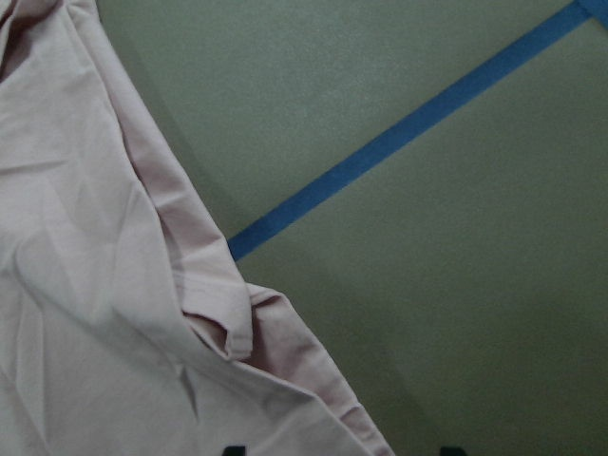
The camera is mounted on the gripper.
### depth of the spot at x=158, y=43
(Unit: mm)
217 mm.

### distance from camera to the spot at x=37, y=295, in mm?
201 mm.

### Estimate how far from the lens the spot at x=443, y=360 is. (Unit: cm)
16.5 cm.

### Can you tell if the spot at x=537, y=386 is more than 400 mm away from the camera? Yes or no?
No.

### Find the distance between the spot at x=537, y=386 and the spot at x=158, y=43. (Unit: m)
0.223 m.

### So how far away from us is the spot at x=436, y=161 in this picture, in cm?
18.0 cm.

